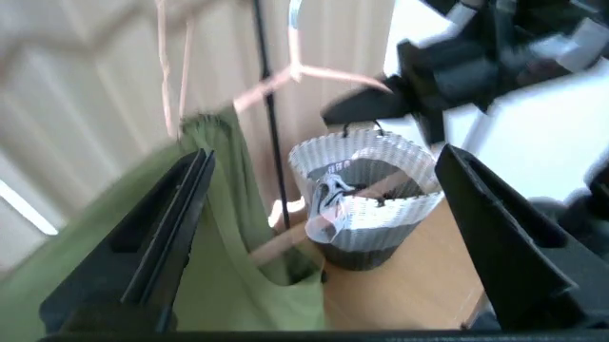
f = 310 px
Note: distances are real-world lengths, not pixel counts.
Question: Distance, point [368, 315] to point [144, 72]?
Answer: About 107.1 cm.

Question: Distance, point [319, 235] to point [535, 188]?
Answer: About 98.9 cm.

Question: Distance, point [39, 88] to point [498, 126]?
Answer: About 145.2 cm.

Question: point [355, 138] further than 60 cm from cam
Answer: Yes.

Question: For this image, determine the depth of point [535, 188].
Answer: About 128.1 cm.

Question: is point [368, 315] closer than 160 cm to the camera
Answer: Yes.

